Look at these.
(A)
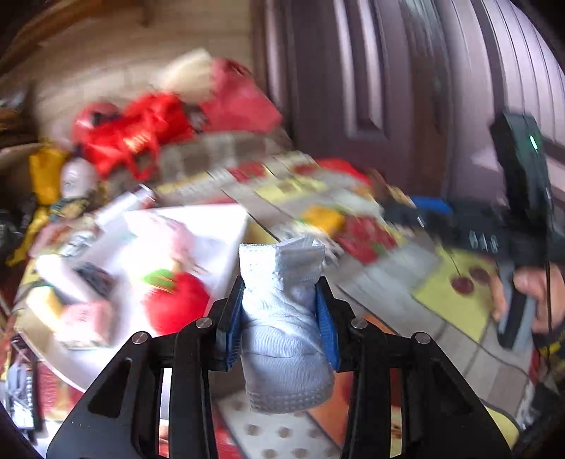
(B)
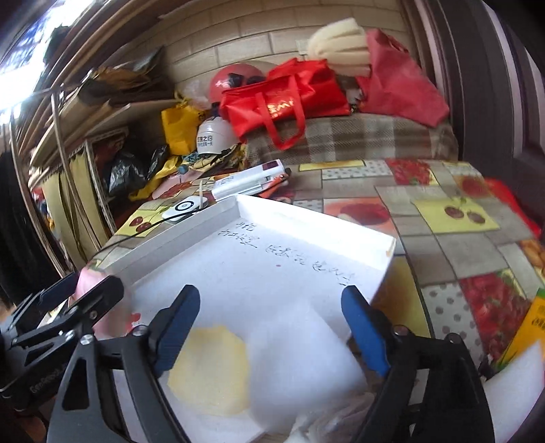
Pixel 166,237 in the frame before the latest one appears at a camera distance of 239 millimeters.
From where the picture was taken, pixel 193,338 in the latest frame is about 129 millimeters away.
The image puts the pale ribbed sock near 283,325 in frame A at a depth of 86 millimeters.
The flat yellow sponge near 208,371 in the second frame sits 112 millimeters from the camera.
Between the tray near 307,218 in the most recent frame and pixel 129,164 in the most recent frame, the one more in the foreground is the tray near 307,218 in the most recent frame.
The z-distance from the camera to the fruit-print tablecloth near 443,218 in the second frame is 242 millimeters.
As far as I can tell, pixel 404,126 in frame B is 473 millimeters from the camera.
